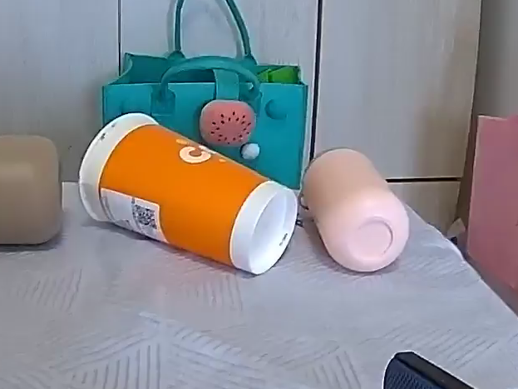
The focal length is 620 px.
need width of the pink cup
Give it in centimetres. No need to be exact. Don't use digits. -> Six centimetres
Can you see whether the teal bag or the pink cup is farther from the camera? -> The teal bag
